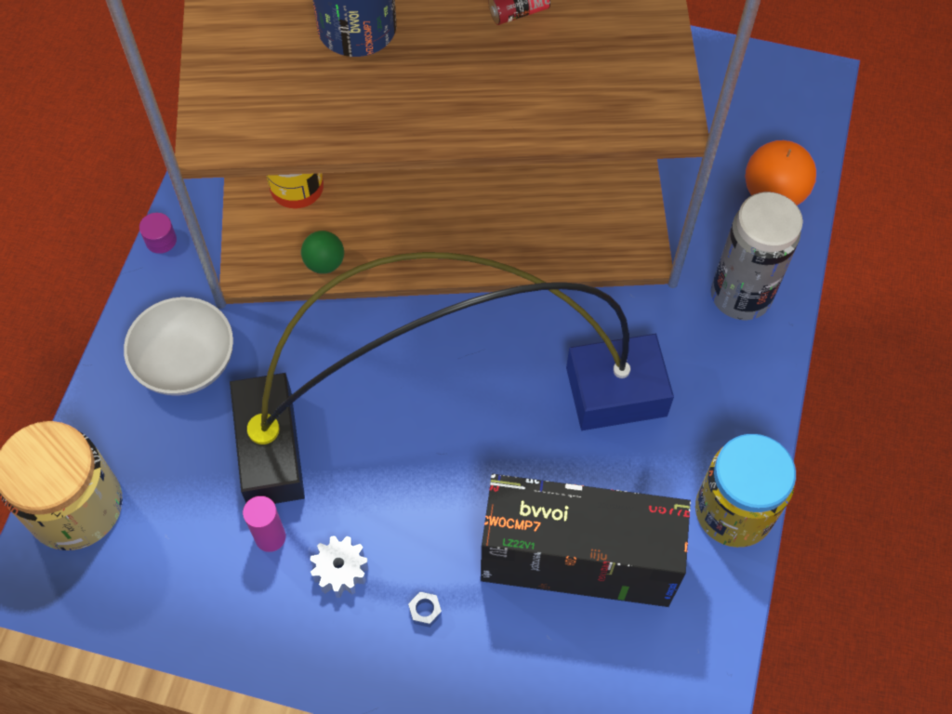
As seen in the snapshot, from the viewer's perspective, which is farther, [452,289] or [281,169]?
[452,289]

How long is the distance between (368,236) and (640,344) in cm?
30.1

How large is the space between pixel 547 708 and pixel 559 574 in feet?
0.382

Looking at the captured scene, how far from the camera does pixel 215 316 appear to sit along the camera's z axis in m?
1.236

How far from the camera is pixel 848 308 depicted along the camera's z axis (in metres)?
2.197

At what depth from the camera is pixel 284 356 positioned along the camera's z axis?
1.242 m

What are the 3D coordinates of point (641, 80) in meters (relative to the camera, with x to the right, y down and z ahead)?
(0.145, -0.242, 1.110)

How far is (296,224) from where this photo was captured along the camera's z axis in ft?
4.255

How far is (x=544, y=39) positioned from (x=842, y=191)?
132.4 cm

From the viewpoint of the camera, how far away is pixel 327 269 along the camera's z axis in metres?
1.247

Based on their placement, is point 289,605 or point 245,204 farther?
point 245,204

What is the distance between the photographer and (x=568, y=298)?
1.144 m

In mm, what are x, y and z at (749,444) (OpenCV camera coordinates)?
(235, 75, 1090)

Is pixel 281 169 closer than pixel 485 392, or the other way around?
pixel 281 169

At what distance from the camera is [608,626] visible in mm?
1123

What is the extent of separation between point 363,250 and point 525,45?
0.915ft

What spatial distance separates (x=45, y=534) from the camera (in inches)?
43.61

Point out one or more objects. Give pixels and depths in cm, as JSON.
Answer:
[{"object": "box", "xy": [585, 540], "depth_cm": 105.3}]
